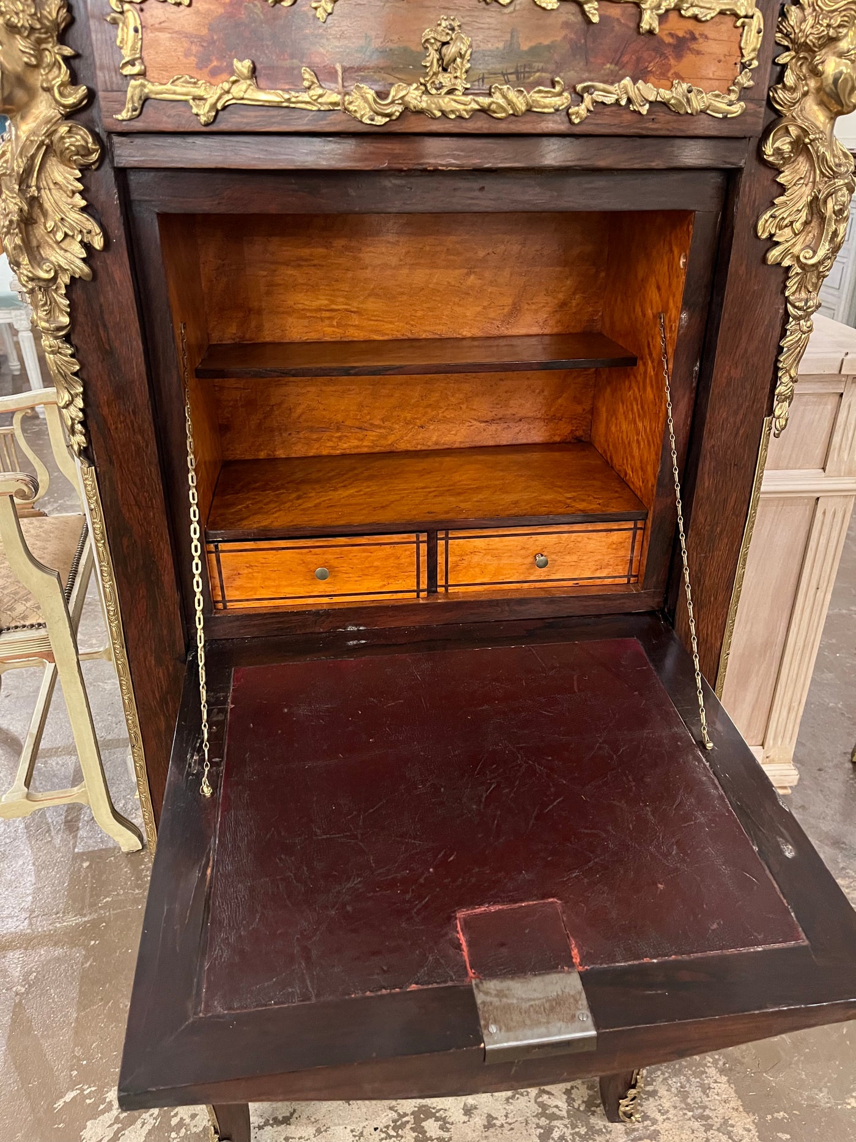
[INFO] the wooden shelf @ (416, 358) to the burgundy leather writing surface @ (467, 821) dist: 505 mm.
[INFO] measured depth of the burgundy leather writing surface @ (467, 821): 948 mm.
[INFO] the wooden shelf @ (416, 358) distance to camera: 1187 mm.
[INFO] farther from lens, the wooden cabinet interior @ (425, 397) or the brass support chain @ (195, 562): The wooden cabinet interior.
[INFO] pixel (486, 450) z-depth: 1385 mm.
[INFO] pixel (486, 450) to the wooden cabinet interior @ (425, 397) straight line: 102 mm.
[INFO] pixel (762, 269) observed depth: 1058 mm.
[INFO] depth reading for pixel (326, 790): 979 mm.
